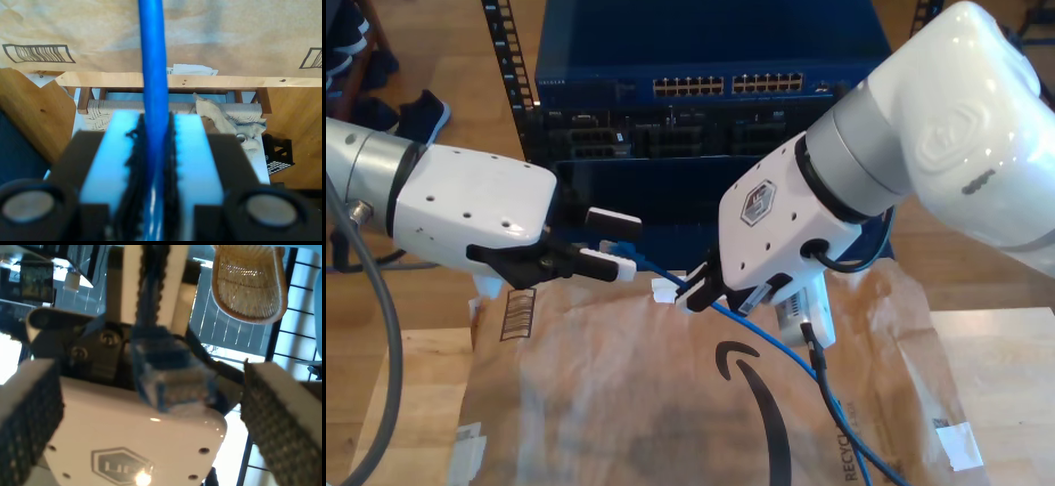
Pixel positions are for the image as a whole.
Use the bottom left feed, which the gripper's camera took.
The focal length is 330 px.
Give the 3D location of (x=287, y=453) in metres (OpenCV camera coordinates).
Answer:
(0.031, 0.022, 0.082)

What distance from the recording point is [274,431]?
0.091m

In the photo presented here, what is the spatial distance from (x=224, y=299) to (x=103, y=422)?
6.977 ft

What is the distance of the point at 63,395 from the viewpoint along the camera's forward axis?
12.6 cm

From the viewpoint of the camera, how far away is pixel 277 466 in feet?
0.289

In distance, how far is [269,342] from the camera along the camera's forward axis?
225.4 centimetres

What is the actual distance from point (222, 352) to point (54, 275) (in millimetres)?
1481

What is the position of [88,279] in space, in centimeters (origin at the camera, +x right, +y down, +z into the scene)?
(-45.3, -54.3, 206.7)

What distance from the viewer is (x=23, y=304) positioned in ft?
6.299

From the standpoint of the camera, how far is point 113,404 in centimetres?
12.4

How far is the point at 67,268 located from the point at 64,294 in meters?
0.815

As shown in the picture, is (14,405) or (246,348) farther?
(246,348)

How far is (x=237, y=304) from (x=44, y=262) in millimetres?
1184

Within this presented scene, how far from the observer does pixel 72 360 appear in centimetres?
13.4

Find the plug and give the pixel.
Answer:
(172,373)

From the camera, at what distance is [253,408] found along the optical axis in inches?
4.32

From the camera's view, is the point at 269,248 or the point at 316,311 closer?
the point at 316,311

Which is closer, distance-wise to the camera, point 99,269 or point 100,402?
point 100,402
